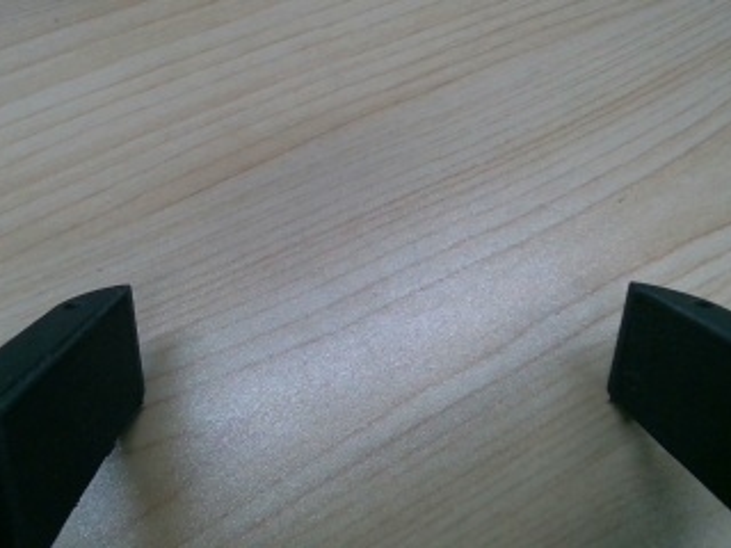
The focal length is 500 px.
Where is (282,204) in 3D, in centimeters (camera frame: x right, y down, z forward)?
(-2.3, -1.9, 13.6)

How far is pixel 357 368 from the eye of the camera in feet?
0.391

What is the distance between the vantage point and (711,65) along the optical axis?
168mm

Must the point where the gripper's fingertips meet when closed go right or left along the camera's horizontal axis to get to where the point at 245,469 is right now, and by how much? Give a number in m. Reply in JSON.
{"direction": "left", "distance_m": 0.026}

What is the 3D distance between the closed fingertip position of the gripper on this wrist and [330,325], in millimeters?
13

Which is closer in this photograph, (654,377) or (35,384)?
(35,384)

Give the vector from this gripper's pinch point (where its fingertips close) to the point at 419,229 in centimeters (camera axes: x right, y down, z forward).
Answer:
(1.5, -2.0, 2.1)

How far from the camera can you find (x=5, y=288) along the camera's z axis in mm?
121

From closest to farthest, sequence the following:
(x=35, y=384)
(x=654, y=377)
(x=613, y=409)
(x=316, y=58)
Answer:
(x=35, y=384) < (x=654, y=377) < (x=613, y=409) < (x=316, y=58)

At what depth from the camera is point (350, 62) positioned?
16.1cm

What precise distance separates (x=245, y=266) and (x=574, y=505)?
3.70 inches

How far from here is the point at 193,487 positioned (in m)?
0.106

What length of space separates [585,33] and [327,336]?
0.137 metres

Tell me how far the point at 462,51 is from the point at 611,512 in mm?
138

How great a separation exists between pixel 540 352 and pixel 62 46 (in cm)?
17.6

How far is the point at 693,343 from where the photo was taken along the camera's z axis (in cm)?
8.1

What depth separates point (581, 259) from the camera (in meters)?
0.133

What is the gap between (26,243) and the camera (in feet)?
0.415

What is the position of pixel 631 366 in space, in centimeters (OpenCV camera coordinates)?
(4.9, 1.7, 9.6)

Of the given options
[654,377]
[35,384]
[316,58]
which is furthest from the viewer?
[316,58]

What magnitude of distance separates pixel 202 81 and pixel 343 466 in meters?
0.122

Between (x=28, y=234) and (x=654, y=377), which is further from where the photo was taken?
(x=28, y=234)

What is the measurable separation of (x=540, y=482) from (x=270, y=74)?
136mm

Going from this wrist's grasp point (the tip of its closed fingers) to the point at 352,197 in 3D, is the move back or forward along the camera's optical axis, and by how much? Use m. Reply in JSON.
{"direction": "forward", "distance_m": 0.024}

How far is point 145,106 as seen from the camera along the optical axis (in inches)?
5.82

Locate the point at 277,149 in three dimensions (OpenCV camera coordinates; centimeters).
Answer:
(-2.6, -3.6, 14.4)
